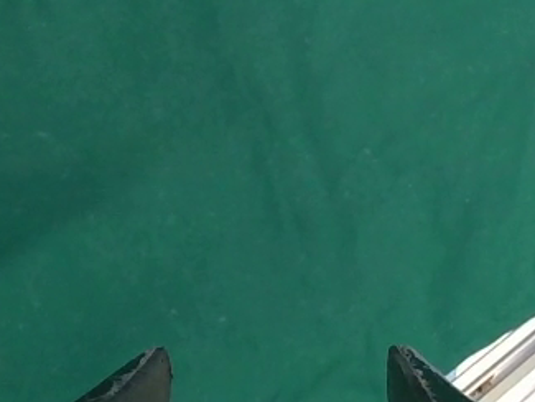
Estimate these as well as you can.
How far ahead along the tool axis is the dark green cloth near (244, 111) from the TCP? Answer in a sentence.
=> Measured along the approach axis, the fingertips are short of the dark green cloth by 112 millimetres.
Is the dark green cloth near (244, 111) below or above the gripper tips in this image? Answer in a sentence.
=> The dark green cloth near (244, 111) appears above the gripper tips in the image.
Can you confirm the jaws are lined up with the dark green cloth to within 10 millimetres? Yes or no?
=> No.
